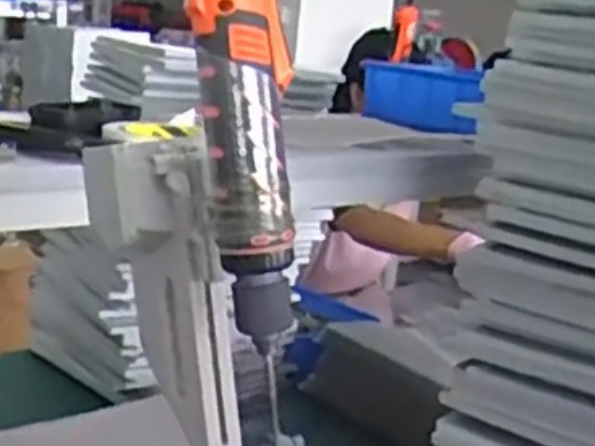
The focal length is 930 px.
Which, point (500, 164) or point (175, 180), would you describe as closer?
point (175, 180)

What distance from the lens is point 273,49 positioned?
1.386ft

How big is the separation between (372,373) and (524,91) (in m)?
0.64

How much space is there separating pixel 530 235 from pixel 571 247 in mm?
39

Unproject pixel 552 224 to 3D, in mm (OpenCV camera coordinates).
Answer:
(200, 1, 751)

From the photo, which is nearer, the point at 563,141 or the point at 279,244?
the point at 279,244

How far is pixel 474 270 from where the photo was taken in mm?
801

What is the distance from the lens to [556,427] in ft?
2.50

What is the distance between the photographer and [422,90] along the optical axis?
108.1 centimetres

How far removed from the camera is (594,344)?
2.410 feet

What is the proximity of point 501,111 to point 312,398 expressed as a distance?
2.483 feet

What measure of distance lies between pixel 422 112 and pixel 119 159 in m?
0.68

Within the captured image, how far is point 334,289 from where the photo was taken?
7.050 feet

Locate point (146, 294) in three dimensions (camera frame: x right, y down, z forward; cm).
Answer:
(-8.1, 3.9, 50.0)

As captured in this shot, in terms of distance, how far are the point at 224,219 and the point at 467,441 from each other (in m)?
0.48

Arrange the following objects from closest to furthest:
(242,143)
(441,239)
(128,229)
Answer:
(242,143)
(128,229)
(441,239)

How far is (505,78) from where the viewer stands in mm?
735

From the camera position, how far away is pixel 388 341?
4.320 ft

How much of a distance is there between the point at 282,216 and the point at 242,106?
5.3 cm

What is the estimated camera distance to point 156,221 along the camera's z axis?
0.46m

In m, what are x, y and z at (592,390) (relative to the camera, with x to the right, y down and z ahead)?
(0.227, 0.129, 0.740)

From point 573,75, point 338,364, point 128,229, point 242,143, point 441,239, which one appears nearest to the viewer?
point 242,143
